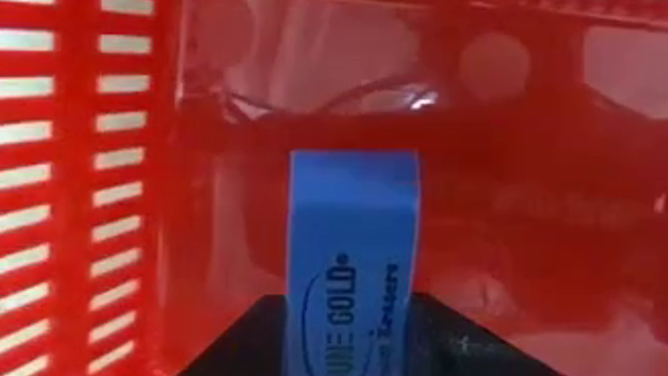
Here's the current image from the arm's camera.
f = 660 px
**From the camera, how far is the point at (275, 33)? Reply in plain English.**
It's about 0.128 m away.

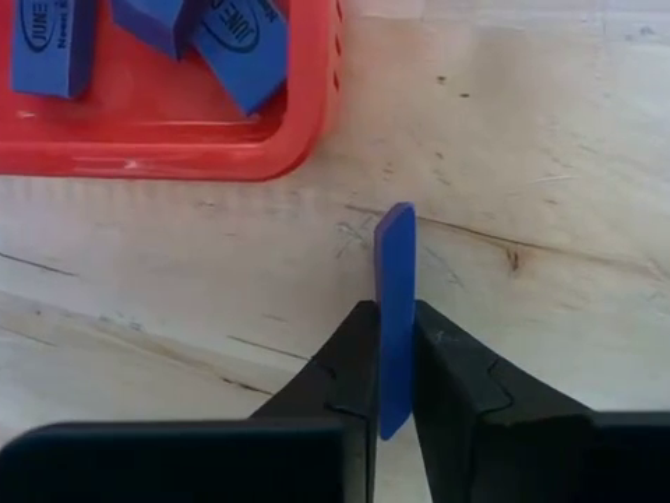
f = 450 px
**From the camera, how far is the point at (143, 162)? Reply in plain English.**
It's about 0.098 m away.

